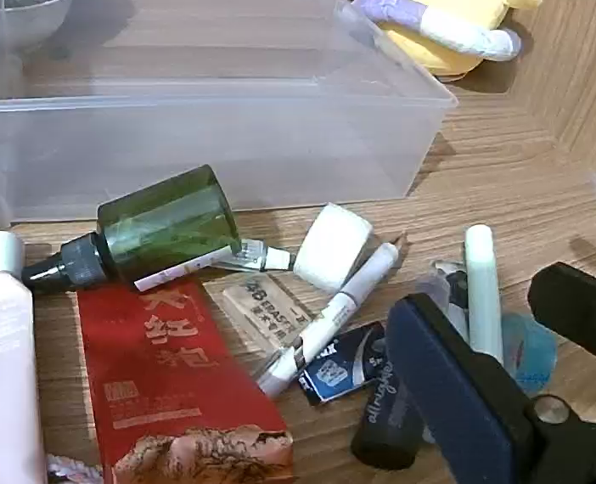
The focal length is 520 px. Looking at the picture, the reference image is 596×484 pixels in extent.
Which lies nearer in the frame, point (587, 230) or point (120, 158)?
point (120, 158)

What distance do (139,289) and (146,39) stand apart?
0.692 feet

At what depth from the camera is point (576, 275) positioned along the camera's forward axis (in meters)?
0.133

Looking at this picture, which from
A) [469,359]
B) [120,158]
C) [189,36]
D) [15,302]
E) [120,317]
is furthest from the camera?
[189,36]

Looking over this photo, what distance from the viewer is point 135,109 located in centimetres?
20.6

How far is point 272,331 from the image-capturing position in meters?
0.220

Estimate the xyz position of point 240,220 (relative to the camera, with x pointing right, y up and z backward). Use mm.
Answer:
(-31, 12, -279)

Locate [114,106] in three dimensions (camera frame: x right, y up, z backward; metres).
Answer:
(-0.076, 0.056, -0.201)

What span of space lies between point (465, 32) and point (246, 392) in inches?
13.40

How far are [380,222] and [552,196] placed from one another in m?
0.169

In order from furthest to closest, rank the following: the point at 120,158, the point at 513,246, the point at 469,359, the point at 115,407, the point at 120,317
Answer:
the point at 513,246 > the point at 120,158 > the point at 120,317 > the point at 115,407 > the point at 469,359

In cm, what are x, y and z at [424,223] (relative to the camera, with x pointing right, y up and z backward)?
(7.8, 0.9, -31.7)

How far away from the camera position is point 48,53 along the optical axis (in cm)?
31.7

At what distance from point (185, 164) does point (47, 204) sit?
0.070 metres

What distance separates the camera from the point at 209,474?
0.459 feet

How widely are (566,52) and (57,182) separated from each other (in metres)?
0.444

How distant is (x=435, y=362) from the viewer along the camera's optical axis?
3.82 inches

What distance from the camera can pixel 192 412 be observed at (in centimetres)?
15.3

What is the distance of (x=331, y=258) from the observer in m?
0.235

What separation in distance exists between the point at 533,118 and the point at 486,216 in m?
0.200

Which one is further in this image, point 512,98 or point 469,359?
point 512,98

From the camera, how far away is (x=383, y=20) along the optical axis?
41.6 centimetres
